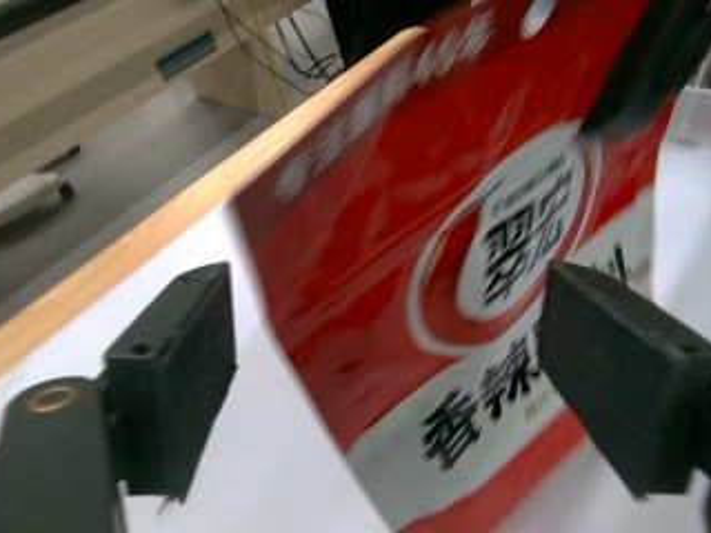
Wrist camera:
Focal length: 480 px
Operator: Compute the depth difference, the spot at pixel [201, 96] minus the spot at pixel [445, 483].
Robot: How much farther the spot at pixel [201, 96] is than the spot at pixel [445, 483] from the camera: 186 cm.
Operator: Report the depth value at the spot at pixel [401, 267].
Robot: The estimated depth of the spot at pixel [401, 267] from the camera is 13 cm.
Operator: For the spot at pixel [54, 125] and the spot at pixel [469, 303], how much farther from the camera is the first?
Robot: Along the optical axis, the spot at pixel [54, 125] is offset behind the spot at pixel [469, 303] by 106 cm.
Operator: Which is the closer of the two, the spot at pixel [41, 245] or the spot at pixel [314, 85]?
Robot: Between the spot at pixel [41, 245] and the spot at pixel [314, 85], the one that comes first in depth is the spot at pixel [41, 245].
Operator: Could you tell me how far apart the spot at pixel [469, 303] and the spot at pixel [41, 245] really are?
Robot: The real-world distance between the spot at pixel [469, 303] and the spot at pixel [41, 245] is approximately 175 cm.
